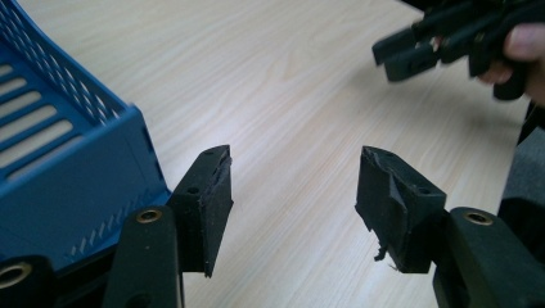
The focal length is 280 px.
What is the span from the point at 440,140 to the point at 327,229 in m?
0.169

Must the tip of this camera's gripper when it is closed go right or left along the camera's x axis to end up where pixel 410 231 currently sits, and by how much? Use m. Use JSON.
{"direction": "right", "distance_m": 0.027}

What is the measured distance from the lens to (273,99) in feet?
0.958

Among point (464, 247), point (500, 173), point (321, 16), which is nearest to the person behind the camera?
point (464, 247)

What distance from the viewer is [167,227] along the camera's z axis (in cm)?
6.4

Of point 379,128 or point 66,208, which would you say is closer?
point 66,208

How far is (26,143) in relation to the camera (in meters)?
0.225

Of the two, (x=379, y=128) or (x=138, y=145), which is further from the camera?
(x=379, y=128)

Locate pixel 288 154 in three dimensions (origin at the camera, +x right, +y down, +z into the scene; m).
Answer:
(0.015, 0.000, 0.255)

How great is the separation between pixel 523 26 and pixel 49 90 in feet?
1.273

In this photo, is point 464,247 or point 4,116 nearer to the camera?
point 464,247

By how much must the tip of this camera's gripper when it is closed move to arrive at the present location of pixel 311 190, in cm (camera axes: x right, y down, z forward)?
(2.4, 2.3, 12.4)

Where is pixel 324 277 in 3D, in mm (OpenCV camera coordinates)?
(37, 89, 199)

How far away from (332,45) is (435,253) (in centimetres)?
33.4

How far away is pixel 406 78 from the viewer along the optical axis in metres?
0.248

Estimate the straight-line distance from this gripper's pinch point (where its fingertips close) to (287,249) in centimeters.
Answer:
11.3

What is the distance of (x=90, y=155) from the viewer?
0.135 m

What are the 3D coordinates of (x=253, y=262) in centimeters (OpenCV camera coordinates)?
(-1.3, 7.7, 19.8)

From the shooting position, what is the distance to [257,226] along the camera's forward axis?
21.4cm

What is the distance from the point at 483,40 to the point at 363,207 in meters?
0.192

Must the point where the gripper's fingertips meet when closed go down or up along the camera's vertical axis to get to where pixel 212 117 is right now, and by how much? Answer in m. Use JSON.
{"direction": "up", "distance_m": 0.043}

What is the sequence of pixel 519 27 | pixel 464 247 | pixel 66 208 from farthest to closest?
1. pixel 519 27
2. pixel 66 208
3. pixel 464 247

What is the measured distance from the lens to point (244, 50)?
1.084 feet

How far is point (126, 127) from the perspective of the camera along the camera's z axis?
143 mm

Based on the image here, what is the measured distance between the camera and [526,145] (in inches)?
48.36

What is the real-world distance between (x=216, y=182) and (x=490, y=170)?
0.307m

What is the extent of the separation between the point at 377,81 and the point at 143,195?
28.1 cm
